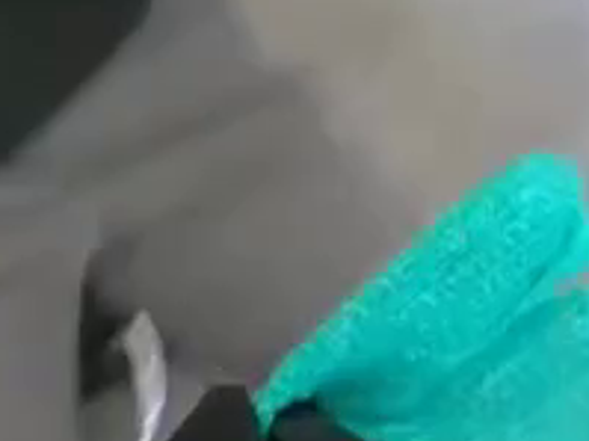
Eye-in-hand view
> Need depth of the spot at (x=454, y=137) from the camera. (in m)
1.718 m
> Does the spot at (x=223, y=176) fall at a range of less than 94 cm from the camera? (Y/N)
Y
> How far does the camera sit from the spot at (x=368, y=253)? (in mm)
633 mm
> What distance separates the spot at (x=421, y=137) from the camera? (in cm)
170.6 cm
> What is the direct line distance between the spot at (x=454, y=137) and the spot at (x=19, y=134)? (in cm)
125.2 cm
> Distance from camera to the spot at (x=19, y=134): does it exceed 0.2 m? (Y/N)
Y
